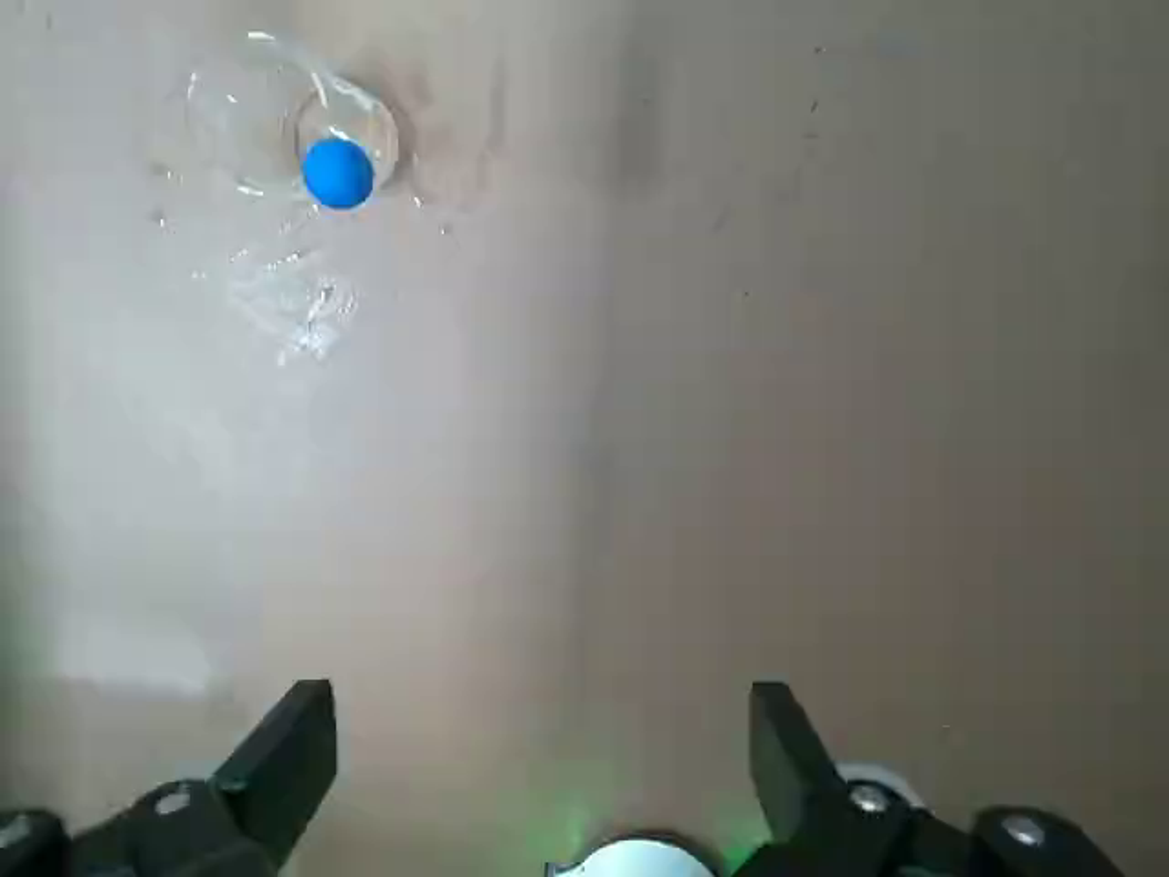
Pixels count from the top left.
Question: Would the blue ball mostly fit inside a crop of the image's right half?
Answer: no

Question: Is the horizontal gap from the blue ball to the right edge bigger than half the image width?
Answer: yes

